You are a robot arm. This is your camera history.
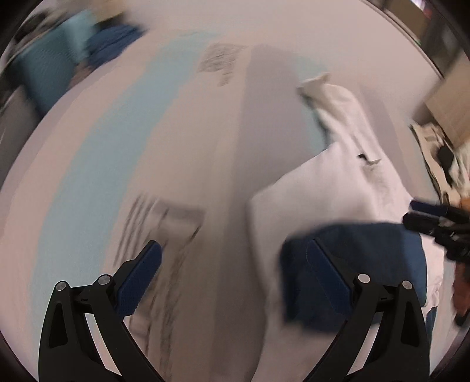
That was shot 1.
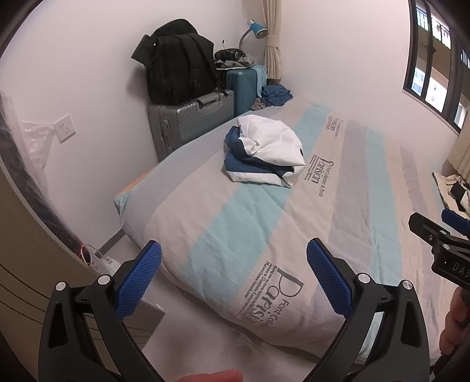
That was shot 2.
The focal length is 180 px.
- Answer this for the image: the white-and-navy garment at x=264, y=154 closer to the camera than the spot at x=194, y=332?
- yes
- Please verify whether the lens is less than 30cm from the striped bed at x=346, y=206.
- no
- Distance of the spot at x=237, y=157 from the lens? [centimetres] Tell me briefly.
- That's 55.7cm.
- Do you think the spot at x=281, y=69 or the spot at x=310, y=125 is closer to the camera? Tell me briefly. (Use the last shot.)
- The spot at x=310, y=125.
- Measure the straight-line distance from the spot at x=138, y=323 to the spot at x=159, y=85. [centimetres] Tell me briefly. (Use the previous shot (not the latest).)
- 43.3cm
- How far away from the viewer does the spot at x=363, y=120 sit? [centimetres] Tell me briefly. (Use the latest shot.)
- I'd say 98.9cm.
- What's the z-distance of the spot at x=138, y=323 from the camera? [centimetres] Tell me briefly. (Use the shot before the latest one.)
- The spot at x=138, y=323 sits about 14.0cm away.
